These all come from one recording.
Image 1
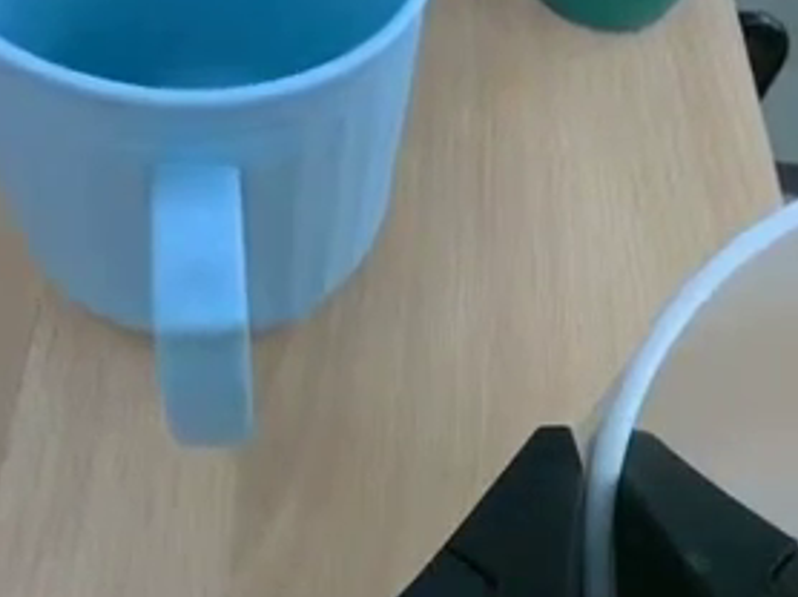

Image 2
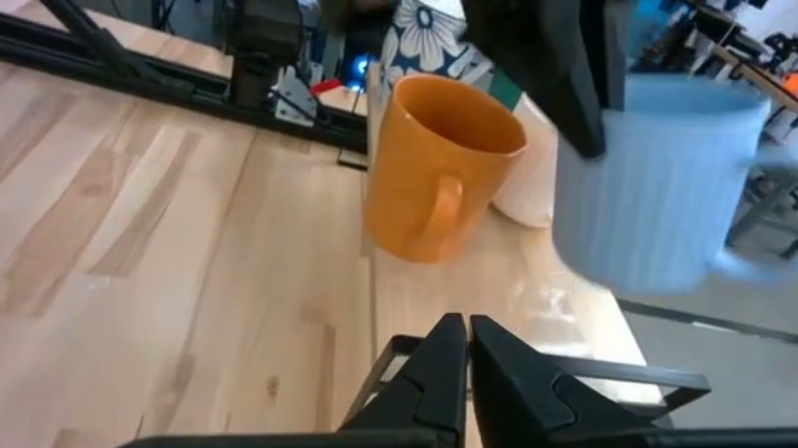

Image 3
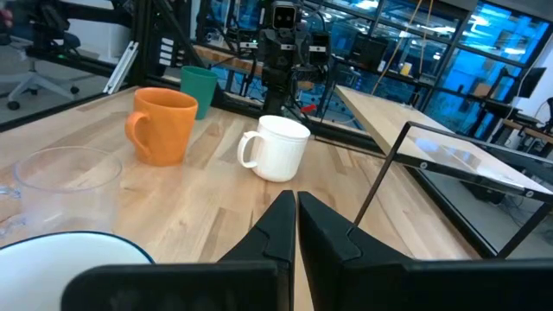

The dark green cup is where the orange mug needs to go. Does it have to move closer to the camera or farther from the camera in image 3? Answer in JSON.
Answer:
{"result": "farther"}
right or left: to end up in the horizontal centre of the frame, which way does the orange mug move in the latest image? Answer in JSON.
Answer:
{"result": "right"}
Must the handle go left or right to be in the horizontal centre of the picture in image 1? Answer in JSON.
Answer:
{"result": "right"}
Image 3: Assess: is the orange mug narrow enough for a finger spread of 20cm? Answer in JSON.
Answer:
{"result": true}
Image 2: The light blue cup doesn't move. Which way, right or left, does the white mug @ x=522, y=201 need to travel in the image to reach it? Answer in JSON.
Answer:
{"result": "right"}
